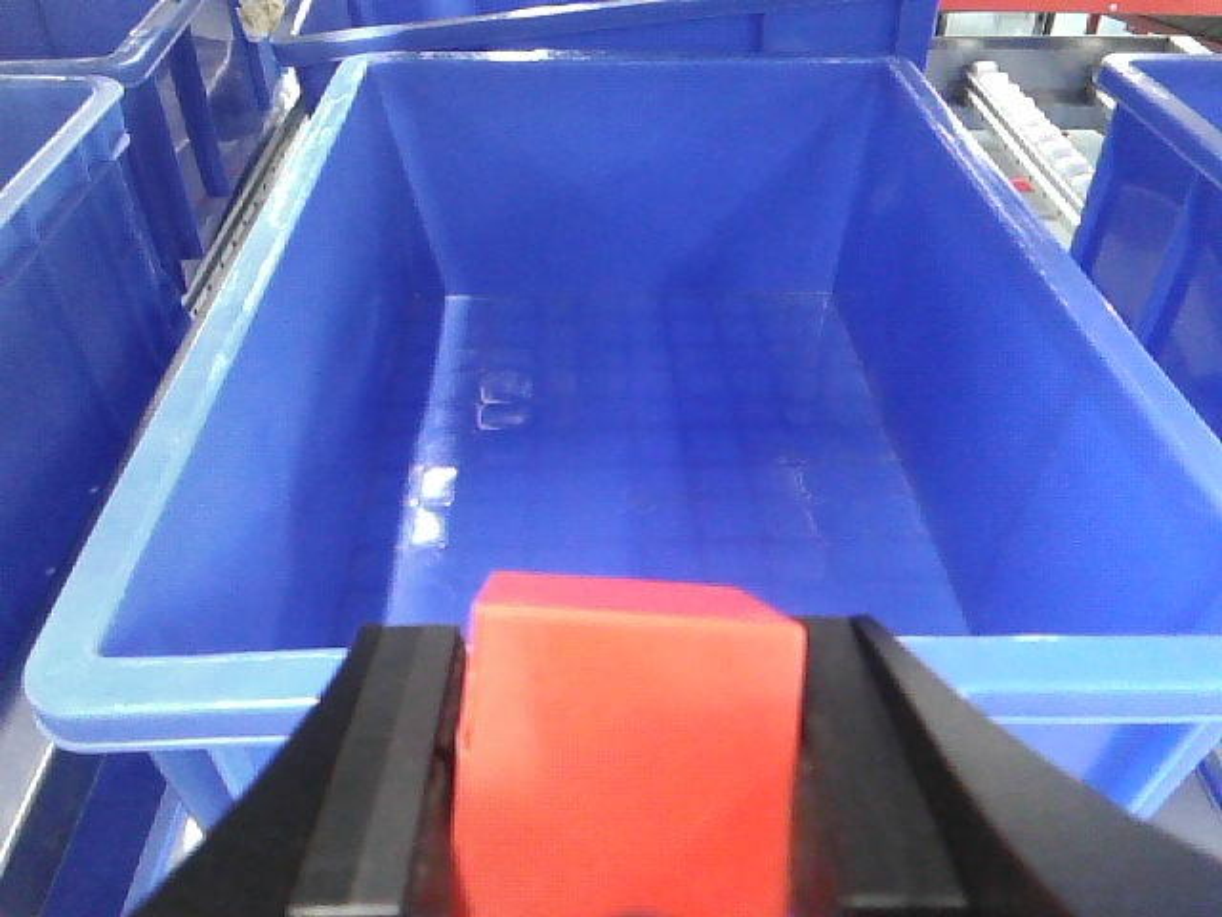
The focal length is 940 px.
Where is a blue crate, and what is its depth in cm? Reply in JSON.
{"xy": [531, 323], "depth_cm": 65.8}
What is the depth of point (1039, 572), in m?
0.391
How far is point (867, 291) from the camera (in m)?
0.615
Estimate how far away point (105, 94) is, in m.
0.531
